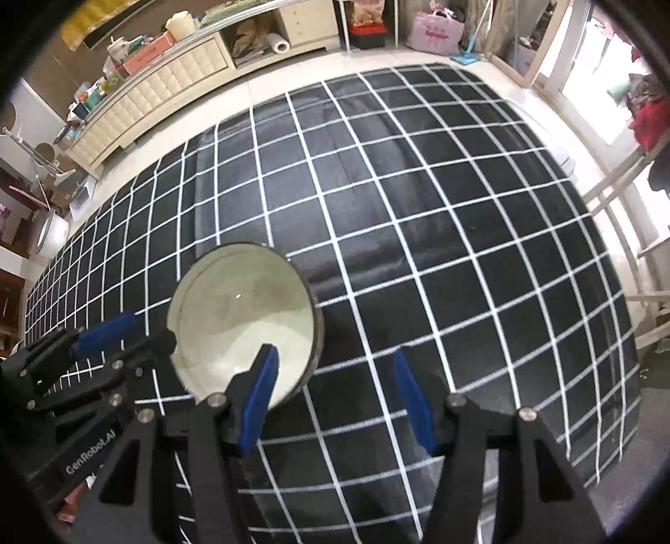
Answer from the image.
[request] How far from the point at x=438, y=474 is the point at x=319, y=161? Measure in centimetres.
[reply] About 29.5 cm
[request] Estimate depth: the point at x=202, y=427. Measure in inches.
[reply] About 2.4 in
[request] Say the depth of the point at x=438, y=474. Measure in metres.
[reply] About 0.145 m
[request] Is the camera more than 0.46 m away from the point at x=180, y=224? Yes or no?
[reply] No
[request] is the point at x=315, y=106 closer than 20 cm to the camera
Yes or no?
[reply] No
